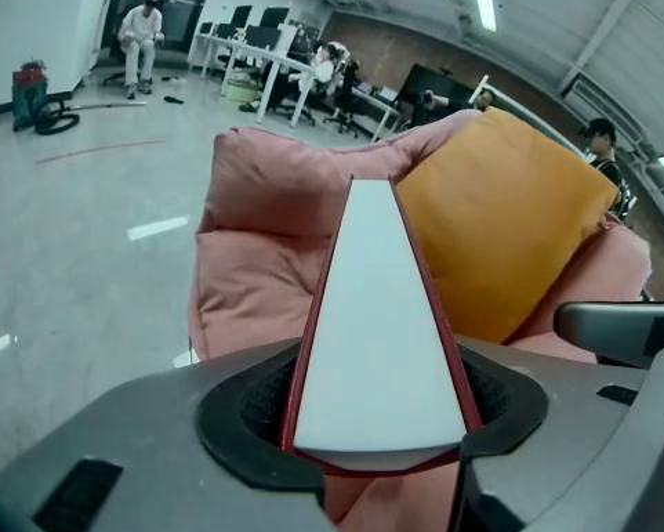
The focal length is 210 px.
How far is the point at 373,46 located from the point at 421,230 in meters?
4.808

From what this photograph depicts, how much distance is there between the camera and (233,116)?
175.0 cm

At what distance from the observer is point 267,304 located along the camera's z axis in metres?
0.291

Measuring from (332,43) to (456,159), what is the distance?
2969mm

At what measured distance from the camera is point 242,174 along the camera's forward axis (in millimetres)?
276

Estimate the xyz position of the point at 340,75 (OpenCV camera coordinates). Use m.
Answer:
(0.010, -2.589, 2.177)

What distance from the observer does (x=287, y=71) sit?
1.923m

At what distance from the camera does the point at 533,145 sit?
0.237m

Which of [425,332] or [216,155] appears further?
[216,155]

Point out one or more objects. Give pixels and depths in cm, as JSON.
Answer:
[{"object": "book", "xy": [377, 326], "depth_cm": 8.1}]

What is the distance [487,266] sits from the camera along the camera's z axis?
0.253 metres

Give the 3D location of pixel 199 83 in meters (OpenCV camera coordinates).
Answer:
(-2.030, -2.464, 2.134)

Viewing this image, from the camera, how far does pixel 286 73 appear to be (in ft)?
6.318

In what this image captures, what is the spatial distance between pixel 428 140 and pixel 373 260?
0.456m

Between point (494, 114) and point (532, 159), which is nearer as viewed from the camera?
point (532, 159)

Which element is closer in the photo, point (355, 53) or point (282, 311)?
point (282, 311)

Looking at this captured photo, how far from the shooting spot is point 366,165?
0.374 metres

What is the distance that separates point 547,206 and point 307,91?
2.486m
